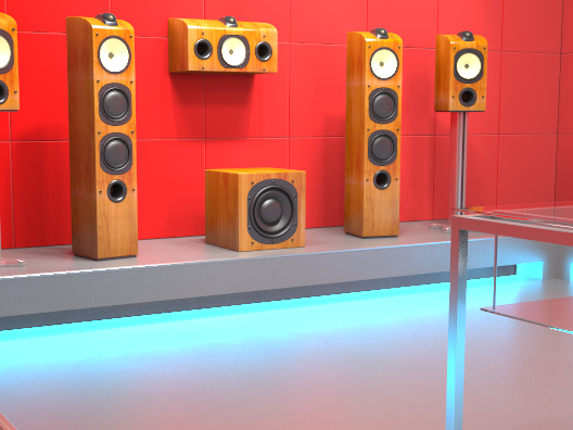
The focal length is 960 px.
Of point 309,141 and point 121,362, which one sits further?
point 309,141

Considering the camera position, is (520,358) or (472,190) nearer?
(520,358)

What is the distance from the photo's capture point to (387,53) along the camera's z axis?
4.83m

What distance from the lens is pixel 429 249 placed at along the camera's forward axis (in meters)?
4.74

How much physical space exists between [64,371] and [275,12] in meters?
2.51

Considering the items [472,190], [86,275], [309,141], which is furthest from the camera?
[472,190]

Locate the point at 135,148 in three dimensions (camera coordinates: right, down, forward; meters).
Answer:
(-0.66, -0.29, 4.18)

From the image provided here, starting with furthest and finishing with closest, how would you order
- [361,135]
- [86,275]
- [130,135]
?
[361,135]
[130,135]
[86,275]

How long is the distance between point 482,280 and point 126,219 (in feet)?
6.60

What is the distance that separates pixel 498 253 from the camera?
196 inches

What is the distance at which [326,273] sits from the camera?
4.44 m

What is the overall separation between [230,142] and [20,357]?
1920 millimetres

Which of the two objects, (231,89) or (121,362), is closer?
(121,362)

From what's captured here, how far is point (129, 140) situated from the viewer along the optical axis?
416cm

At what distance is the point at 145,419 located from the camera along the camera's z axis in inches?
109

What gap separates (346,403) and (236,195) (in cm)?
165

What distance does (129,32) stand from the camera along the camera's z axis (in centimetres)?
411

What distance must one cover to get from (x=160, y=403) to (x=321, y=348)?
89cm

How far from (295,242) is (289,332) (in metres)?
0.75

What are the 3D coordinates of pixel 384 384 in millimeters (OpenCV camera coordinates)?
(321, 556, 3142)

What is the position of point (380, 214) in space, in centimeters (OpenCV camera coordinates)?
(47, 0, 490)

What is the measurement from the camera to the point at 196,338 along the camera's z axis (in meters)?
3.78

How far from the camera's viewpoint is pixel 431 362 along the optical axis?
3.44 metres
